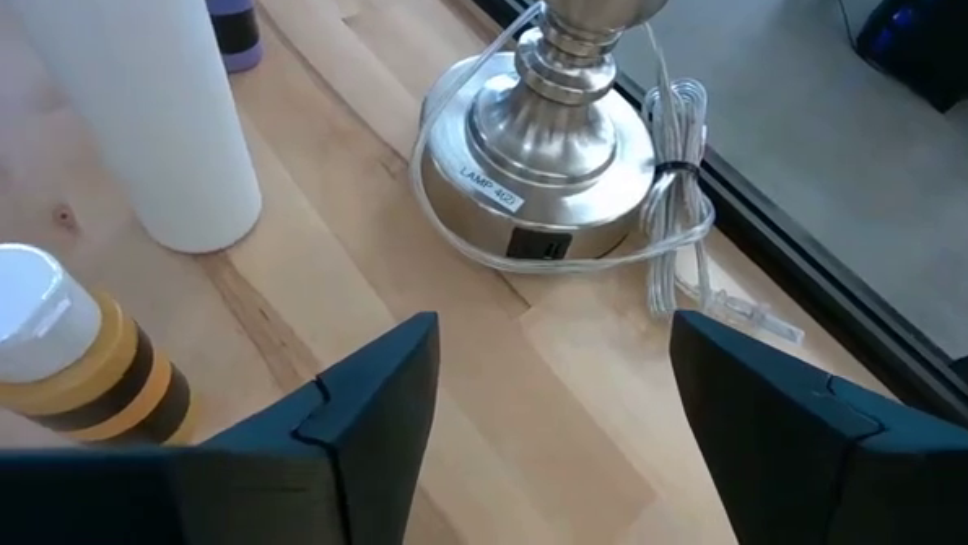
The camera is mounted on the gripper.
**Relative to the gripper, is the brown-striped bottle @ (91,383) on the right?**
No.

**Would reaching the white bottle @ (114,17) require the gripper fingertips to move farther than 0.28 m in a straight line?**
No.

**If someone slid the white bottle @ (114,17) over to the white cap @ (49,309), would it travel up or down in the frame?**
down

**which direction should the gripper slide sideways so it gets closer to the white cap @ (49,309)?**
left

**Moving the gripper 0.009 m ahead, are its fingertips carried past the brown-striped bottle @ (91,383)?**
No.

